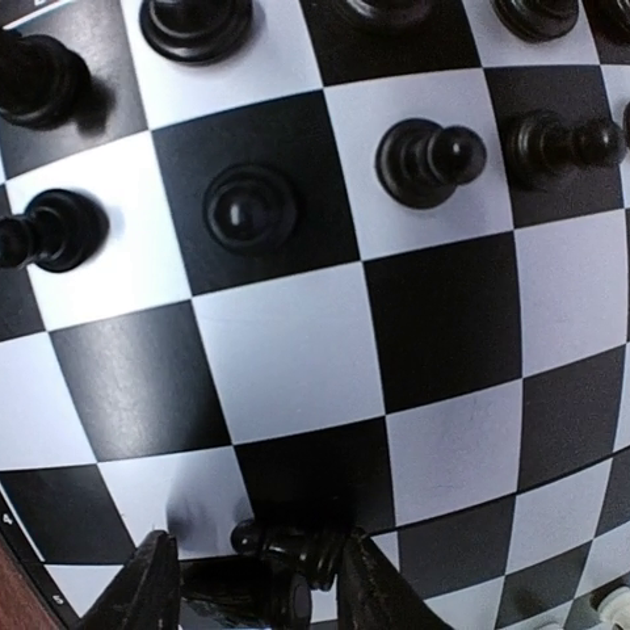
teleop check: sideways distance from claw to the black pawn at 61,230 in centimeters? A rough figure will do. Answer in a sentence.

The TCP must translate sideways to align with the black pawn at 61,230, by 3 cm to the left.

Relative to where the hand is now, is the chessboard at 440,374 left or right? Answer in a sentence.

The side of the gripper that the chessboard is on is the right.

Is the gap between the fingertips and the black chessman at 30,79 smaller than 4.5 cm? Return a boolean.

false

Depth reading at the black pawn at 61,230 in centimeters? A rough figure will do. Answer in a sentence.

The estimated depth of the black pawn at 61,230 from the camera is 7 cm.

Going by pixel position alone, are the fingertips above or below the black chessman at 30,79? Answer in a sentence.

The fingertips appear below the black chessman at 30,79 in the camera image.

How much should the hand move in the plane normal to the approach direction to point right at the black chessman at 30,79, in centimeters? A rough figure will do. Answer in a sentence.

It's 4 cm to the left and 10 cm up in the gripper's frame.

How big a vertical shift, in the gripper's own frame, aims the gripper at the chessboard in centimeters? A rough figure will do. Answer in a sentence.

Aligning the fingers with the chessboard, as seen in the wrist camera, takes a vertical move of 4 cm up.

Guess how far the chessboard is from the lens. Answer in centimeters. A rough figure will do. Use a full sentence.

The camera's distance to the chessboard comes out to 8 cm.

